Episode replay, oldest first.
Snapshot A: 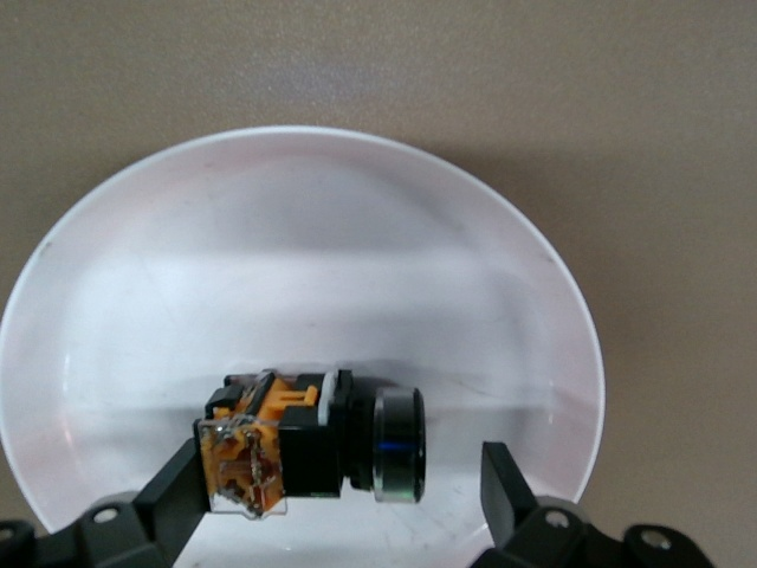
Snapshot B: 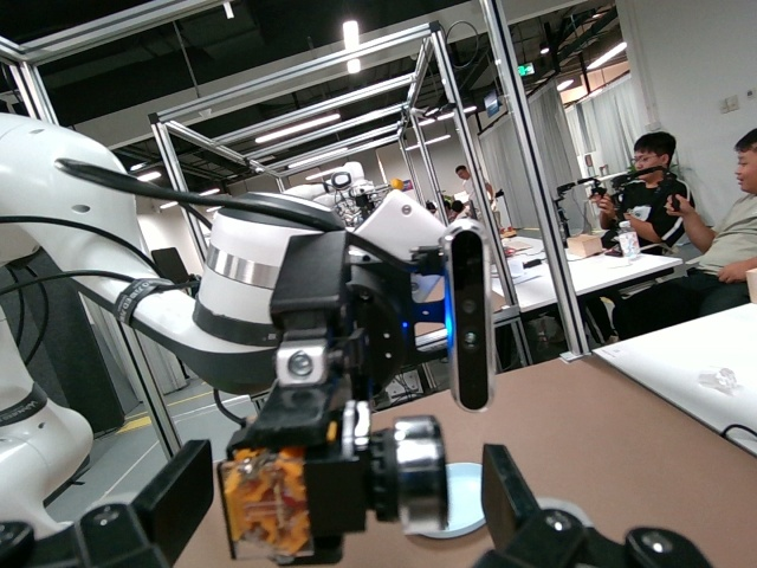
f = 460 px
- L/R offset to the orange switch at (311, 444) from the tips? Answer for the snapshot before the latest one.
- 10 mm left, more or less.
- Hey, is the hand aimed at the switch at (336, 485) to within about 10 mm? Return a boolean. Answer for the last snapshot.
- false
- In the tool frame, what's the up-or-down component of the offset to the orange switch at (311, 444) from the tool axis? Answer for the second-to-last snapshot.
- Roughly 17 mm up.
